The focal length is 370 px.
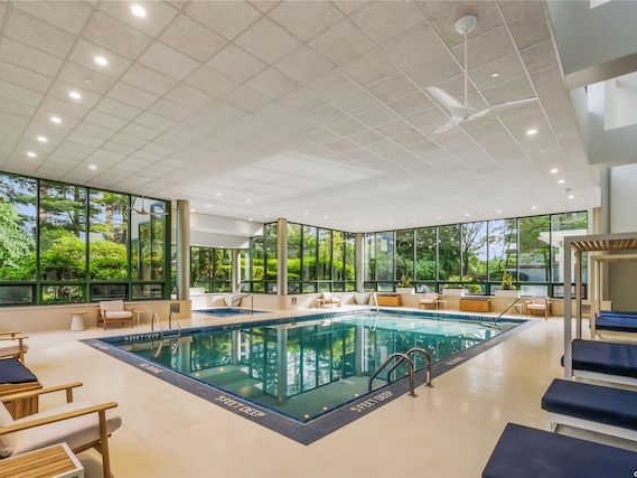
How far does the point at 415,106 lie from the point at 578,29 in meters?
1.88

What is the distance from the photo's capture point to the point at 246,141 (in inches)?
246

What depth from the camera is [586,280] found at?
12988 mm

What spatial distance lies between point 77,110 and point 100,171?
3.51 meters

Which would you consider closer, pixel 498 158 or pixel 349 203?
pixel 498 158

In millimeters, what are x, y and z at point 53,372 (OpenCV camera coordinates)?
(-3860, 1938, 5294)

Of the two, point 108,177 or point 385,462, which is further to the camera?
point 108,177

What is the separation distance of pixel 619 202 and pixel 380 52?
10837 millimetres

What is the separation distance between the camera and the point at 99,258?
984cm

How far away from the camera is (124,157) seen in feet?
23.8

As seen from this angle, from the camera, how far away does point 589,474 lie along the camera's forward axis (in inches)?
75.1

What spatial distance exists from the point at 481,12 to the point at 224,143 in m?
4.41

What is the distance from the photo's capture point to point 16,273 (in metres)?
8.54

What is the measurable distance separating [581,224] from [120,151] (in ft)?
48.0

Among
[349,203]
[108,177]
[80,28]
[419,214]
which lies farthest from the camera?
[419,214]

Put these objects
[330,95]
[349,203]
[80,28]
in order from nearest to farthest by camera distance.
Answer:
1. [80,28]
2. [330,95]
3. [349,203]

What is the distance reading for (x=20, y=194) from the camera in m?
8.69

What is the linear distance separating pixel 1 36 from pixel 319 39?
314 centimetres

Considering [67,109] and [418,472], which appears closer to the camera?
[418,472]

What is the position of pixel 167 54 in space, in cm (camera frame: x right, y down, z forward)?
(-160, -195, 386)

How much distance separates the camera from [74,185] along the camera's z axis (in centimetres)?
953

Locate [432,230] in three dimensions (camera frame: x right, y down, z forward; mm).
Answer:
(5164, -404, 16603)

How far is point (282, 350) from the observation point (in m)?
7.74
